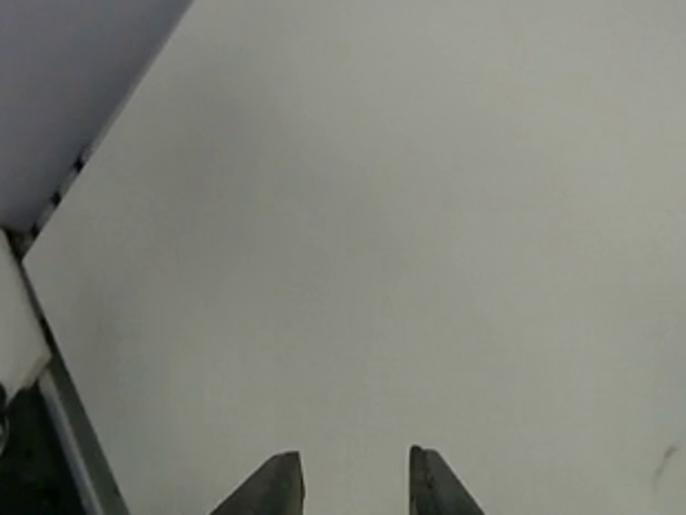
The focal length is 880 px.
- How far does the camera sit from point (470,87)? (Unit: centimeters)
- approx. 36.5cm
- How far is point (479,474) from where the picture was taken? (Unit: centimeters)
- approx. 28.4cm
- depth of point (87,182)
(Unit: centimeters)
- approx. 58.8cm
